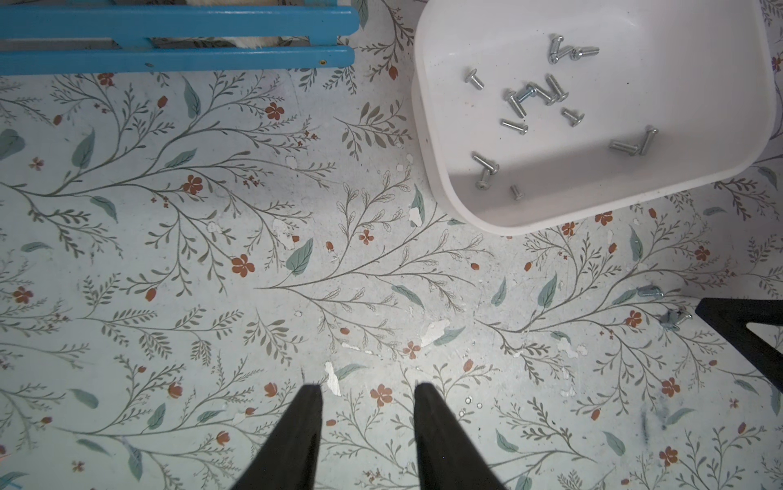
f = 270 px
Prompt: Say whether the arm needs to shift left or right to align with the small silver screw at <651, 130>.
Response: Right.

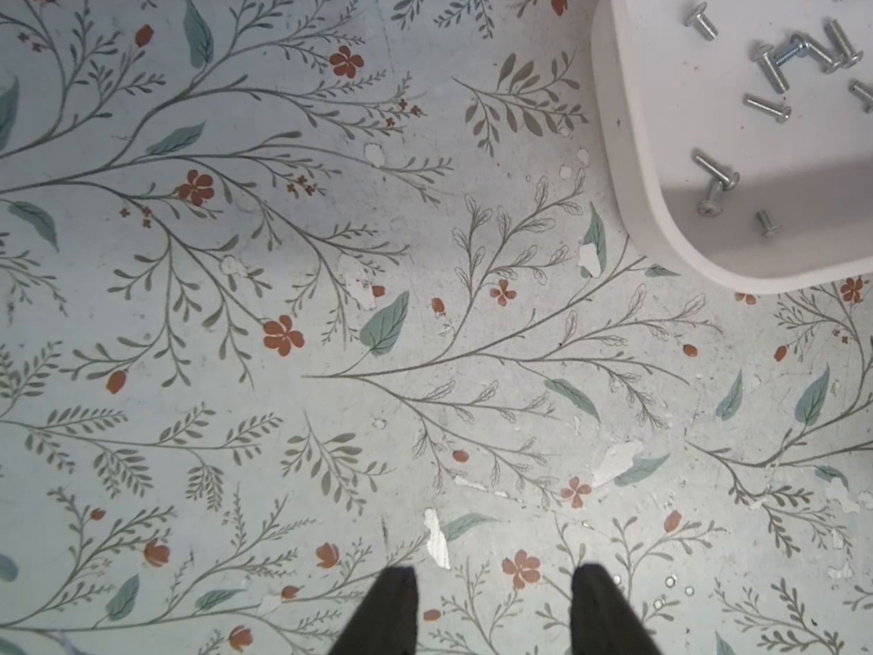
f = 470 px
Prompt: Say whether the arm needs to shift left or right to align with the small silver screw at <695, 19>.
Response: Right.

